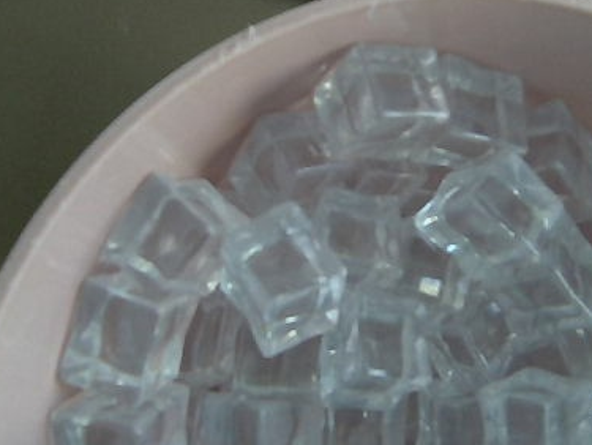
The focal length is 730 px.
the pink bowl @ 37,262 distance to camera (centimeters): 14
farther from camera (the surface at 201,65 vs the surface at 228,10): surface at 228,10
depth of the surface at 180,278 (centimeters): 17
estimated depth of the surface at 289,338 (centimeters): 17
